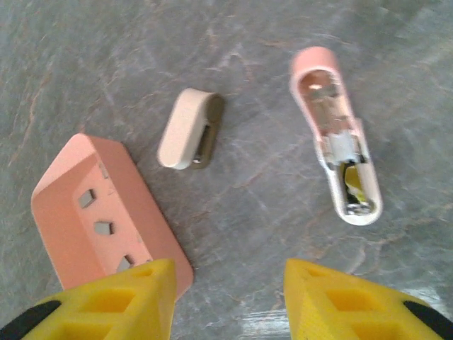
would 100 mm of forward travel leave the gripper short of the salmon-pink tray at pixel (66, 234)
yep

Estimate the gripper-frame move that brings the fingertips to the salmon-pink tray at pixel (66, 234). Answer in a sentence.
It's 184 mm to the left, 131 mm down and 178 mm forward in the gripper's frame.

